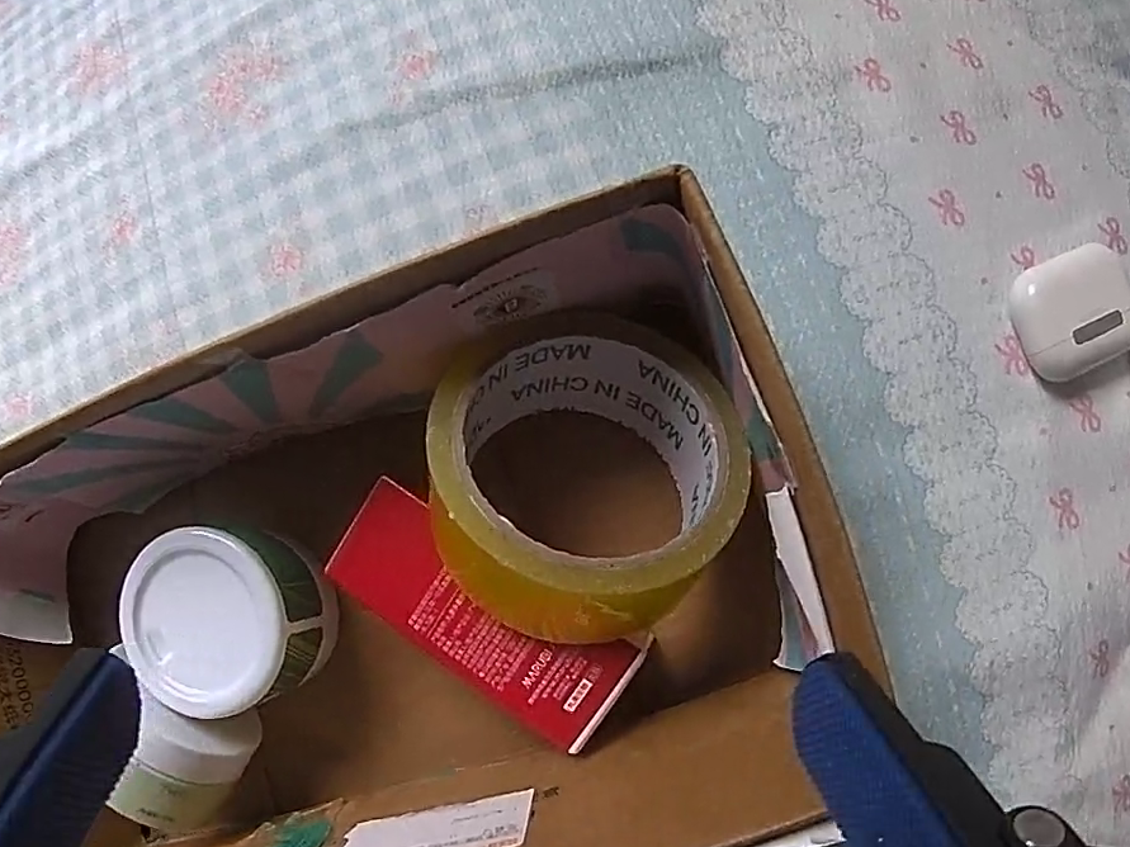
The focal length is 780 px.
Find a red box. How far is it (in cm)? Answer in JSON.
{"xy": [383, 566], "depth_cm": 25.5}
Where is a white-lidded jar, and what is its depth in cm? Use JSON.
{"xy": [187, 766], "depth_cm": 24.7}
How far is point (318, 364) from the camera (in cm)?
22.8
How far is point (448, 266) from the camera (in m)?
0.200
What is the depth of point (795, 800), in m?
0.165
